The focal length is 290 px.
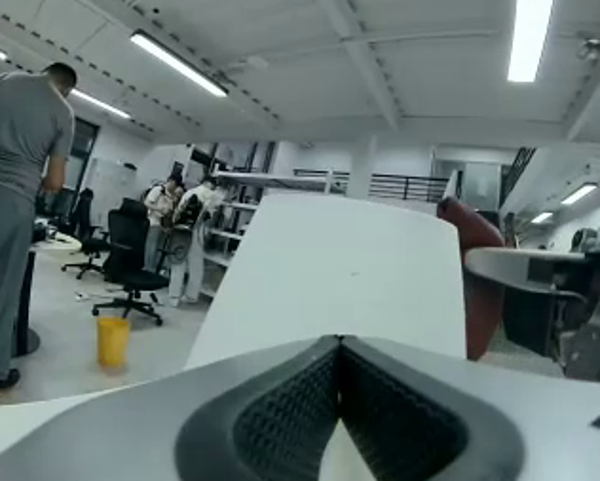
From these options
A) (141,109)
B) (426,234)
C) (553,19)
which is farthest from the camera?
(141,109)

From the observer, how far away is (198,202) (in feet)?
10.80

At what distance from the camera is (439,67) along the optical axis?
2.11 metres

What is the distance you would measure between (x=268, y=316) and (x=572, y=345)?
23.5 centimetres

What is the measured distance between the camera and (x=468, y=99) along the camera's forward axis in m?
2.44

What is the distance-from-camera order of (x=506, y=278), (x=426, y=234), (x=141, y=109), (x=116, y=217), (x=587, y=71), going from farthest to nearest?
(x=141, y=109) > (x=116, y=217) > (x=587, y=71) > (x=506, y=278) > (x=426, y=234)

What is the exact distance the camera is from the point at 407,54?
207.1cm

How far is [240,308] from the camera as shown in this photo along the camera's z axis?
0.514ft

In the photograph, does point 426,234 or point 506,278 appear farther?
point 506,278

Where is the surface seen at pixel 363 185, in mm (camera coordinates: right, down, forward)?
(780, -673, 3407)

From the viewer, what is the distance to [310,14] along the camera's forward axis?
1.89 metres

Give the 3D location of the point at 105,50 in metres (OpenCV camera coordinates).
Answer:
(-2.540, -2.279, 2.816)

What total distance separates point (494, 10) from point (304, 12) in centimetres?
146.7

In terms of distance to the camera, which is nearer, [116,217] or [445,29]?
[445,29]

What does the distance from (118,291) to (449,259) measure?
3753mm

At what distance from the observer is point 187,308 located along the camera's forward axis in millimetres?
3404

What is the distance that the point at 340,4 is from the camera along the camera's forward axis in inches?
63.18

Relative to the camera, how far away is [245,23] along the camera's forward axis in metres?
2.16

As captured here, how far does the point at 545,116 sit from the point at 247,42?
10.654 ft

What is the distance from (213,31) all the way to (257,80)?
88.6 cm

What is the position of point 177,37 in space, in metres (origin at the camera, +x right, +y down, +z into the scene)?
(-1.360, -2.092, 2.491)

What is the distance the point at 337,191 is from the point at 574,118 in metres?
2.72
